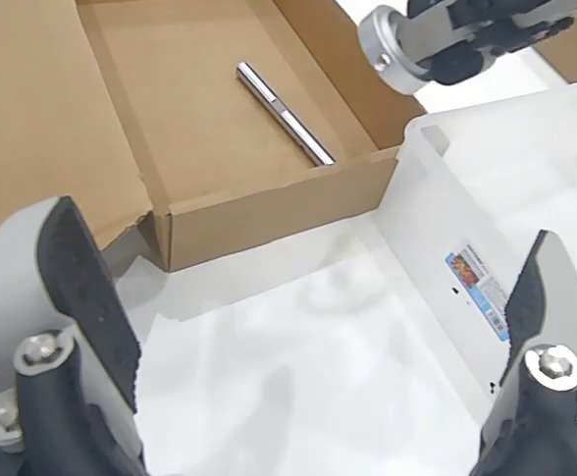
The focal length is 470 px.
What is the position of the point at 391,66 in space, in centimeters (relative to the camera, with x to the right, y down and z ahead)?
(5.6, -9.3, 25.0)

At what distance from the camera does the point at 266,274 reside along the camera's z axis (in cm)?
32.0

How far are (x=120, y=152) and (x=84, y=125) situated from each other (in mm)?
33

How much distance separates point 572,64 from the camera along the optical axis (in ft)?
1.786

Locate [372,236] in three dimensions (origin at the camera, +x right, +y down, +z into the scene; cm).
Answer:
(6.4, -0.2, 35.8)

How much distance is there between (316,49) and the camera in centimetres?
44.5

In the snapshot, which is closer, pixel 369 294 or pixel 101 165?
pixel 101 165

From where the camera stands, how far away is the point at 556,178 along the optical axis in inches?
17.77

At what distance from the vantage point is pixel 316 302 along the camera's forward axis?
0.317 m

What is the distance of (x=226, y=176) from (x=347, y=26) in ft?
0.579

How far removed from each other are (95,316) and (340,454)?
0.208 metres

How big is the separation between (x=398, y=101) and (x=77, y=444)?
350mm

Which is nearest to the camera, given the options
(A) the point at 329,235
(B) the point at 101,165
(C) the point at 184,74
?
(B) the point at 101,165

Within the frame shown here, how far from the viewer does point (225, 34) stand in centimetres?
44.6

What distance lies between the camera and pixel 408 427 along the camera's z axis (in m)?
0.283

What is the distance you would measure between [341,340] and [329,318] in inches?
0.64

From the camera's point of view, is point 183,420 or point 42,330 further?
point 183,420

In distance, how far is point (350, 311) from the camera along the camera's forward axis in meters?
0.318

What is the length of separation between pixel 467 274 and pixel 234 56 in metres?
0.289

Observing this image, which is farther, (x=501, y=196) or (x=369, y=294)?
(x=501, y=196)

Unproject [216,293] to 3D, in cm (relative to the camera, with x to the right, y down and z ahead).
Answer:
(-4.6, 3.6, 30.4)

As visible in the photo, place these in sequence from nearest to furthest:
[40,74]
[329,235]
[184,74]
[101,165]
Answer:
[101,165]
[40,74]
[329,235]
[184,74]

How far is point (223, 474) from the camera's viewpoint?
0.249 metres
